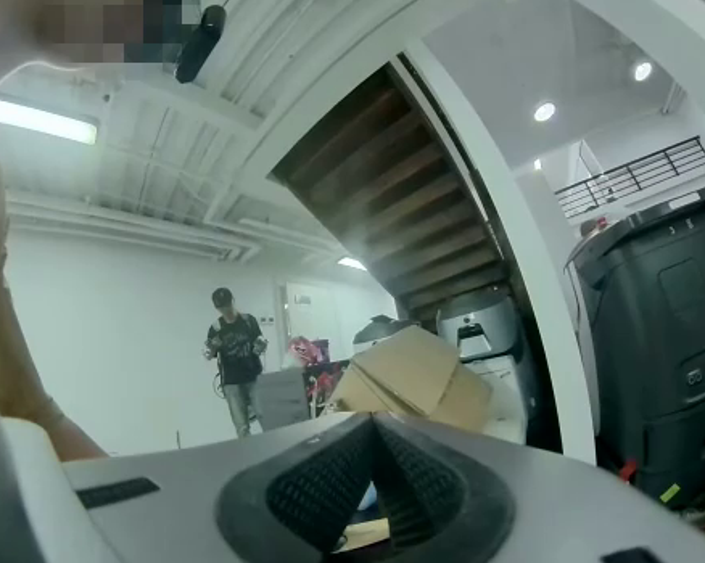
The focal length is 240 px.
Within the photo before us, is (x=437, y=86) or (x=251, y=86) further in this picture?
(x=251, y=86)

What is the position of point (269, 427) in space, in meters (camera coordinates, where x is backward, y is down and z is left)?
(-1.304, 0.867, 0.513)

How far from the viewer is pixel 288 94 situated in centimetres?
135.4

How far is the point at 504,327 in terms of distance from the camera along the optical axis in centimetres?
133.8

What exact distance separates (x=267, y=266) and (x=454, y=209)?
8.449ft

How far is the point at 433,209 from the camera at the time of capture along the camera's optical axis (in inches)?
81.38

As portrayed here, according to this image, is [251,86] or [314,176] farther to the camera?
[314,176]

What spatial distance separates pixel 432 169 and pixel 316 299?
2572 millimetres

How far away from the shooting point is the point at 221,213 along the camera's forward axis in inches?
90.34

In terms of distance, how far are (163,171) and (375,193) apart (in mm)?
1974

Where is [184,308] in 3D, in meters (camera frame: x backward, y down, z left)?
(-2.511, 0.286, 1.920)

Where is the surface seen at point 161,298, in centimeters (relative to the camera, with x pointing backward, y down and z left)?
(-237.7, 17.0, 212.8)

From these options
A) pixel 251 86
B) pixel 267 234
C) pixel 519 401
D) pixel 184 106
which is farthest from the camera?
pixel 267 234

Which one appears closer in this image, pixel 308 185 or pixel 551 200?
pixel 551 200

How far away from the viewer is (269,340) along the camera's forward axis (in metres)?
3.030

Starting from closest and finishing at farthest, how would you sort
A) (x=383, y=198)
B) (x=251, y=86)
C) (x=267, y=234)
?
(x=251, y=86) → (x=383, y=198) → (x=267, y=234)

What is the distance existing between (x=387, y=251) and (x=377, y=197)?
0.613 m

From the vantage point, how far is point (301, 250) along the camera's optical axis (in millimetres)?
3639

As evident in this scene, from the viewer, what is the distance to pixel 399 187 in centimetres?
194.5

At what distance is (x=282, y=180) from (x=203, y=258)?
5.105 feet

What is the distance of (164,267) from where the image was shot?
98.24 inches

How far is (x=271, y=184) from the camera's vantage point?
6.763 ft

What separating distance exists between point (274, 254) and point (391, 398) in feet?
10.748
